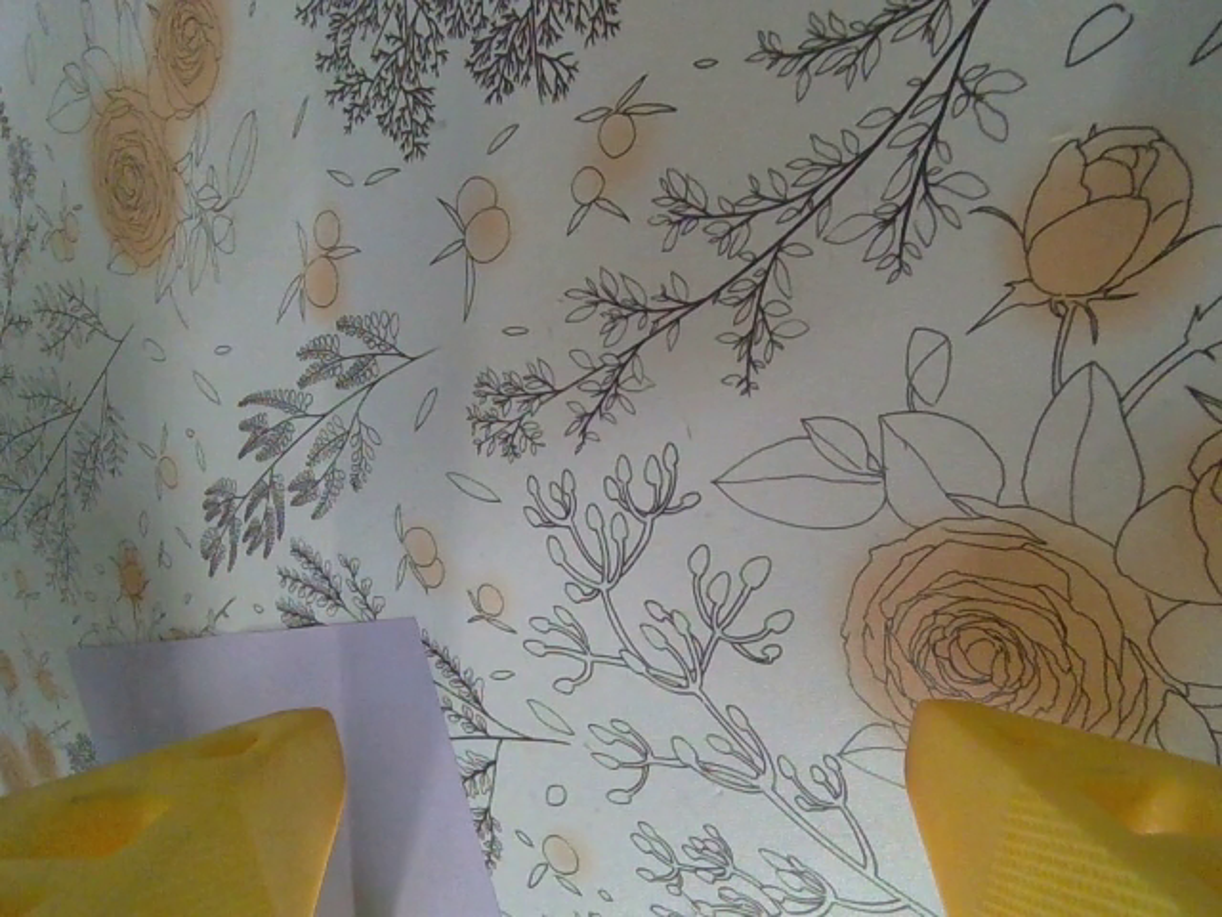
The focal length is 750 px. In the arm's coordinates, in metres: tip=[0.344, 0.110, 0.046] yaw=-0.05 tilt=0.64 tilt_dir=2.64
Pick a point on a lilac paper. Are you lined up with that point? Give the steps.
Lilac paper: at (405, 858)
Going straight down, the gripper lands at: (739, 646)
Error right in the image ≈ -0.087 m
Error up in the image ≈ -0.076 m
Image right, in the arm's axes = (cos(yaw), sin(yaw)) = (cos(-0.05), sin(-0.05)) = (0.999, -0.050)
Image up, in the arm's axes = (-sin(yaw), cos(yaw)) = (0.050, 0.999)
Move = error right · image right + error up · image up = -0.087 · (0.999, -0.050) + (-0.076) · (0.050, 0.999) = (-0.091, -0.072) m
New position = tip + move = (0.344, 0.110) + (-0.091, -0.072) = (0.253, 0.038) m
Distance to move = √((-0.091)² + (-0.072)²) = 0.116 m
Lined up (within 0.02 m)? 0.116 ≥ 0.02, so no
